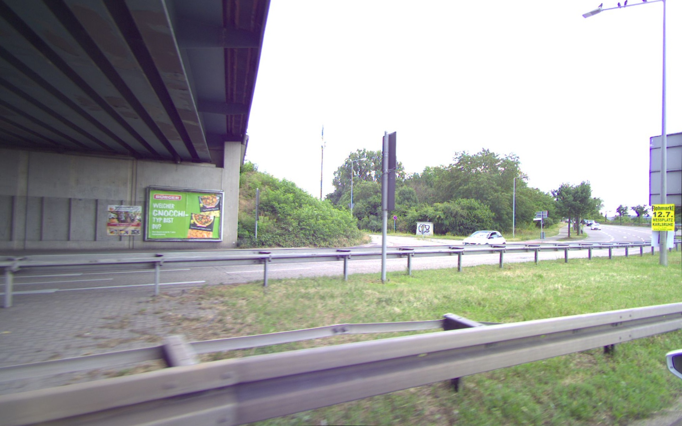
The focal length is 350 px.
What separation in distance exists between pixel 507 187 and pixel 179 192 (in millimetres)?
58007

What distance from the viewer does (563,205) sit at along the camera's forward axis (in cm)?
5178

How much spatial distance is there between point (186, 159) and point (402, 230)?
138 ft

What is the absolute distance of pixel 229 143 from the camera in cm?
2034

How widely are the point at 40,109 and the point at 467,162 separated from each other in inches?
2398

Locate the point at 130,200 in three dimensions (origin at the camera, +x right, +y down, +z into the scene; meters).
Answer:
(-11.07, -0.77, 18.18)

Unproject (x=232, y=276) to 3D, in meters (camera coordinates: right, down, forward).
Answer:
(-3.13, 1.64, 9.85)

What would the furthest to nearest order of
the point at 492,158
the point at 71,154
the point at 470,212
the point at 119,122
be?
the point at 492,158 → the point at 470,212 → the point at 71,154 → the point at 119,122

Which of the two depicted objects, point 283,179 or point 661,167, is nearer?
point 661,167

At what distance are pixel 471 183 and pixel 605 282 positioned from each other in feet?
184

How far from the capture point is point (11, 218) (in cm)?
1605

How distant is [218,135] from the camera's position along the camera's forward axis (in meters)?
20.7

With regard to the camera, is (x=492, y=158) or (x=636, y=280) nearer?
(x=636, y=280)

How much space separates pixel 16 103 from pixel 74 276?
622 cm

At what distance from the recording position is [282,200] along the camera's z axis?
85.1 ft

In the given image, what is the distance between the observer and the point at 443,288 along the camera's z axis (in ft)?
25.0

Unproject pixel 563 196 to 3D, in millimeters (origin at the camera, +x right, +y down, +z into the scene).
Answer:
(31177, -2595, 49535)

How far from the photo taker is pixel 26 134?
15624 millimetres

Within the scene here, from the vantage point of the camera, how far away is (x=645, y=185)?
15.7 m

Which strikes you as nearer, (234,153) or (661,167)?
(661,167)

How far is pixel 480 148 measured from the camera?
66654mm

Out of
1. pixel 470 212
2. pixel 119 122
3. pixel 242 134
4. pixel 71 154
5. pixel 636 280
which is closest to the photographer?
pixel 636 280

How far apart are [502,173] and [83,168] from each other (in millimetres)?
57993
